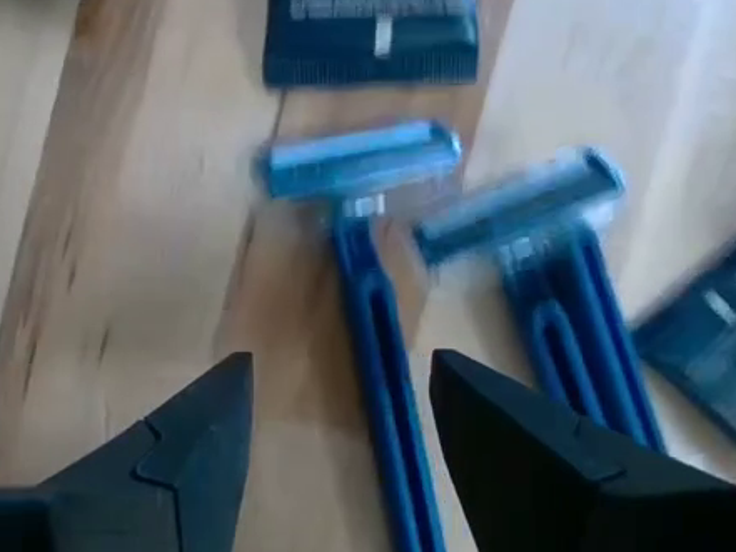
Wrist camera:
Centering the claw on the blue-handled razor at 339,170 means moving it 2 millimetres to the left and 37 millimetres up.
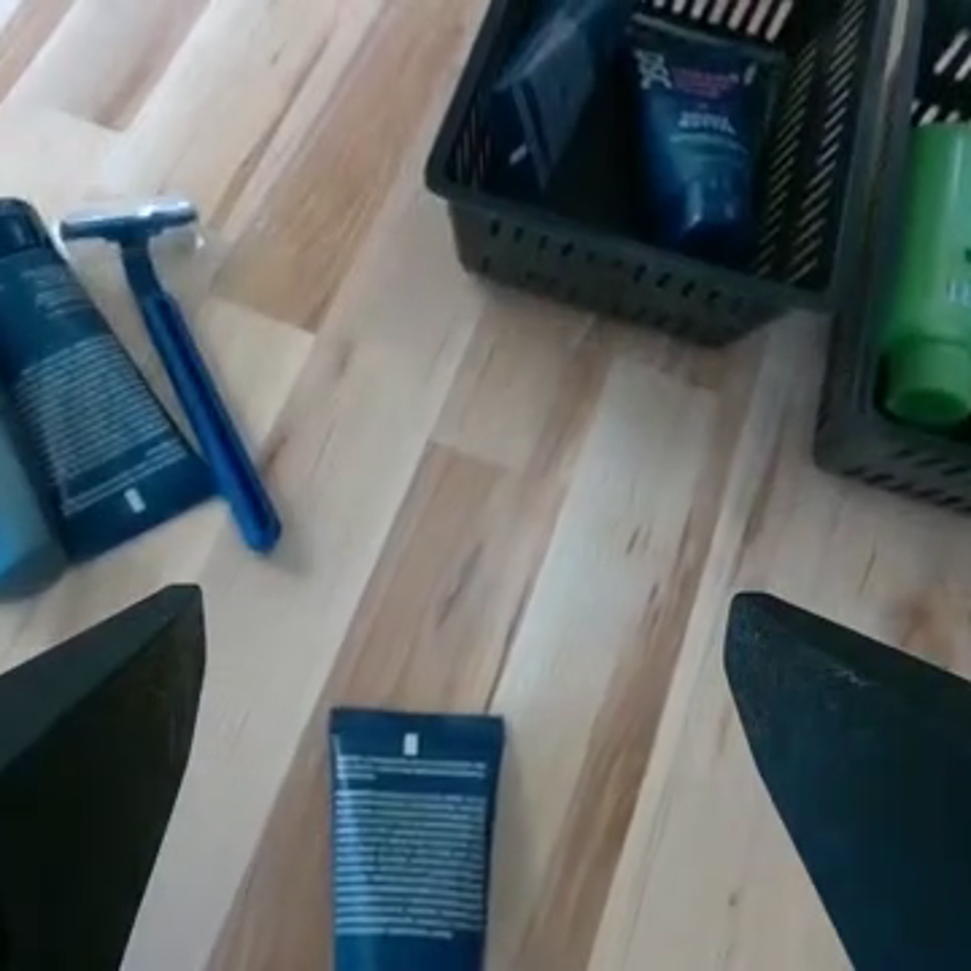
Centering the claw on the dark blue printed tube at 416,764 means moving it 3 millimetres to the left and 85 millimetres down.
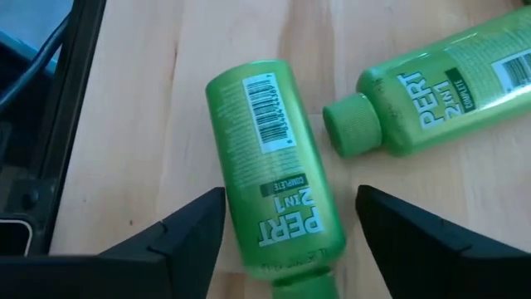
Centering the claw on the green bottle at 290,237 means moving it 4 millimetres to the left and 0 millimetres down.
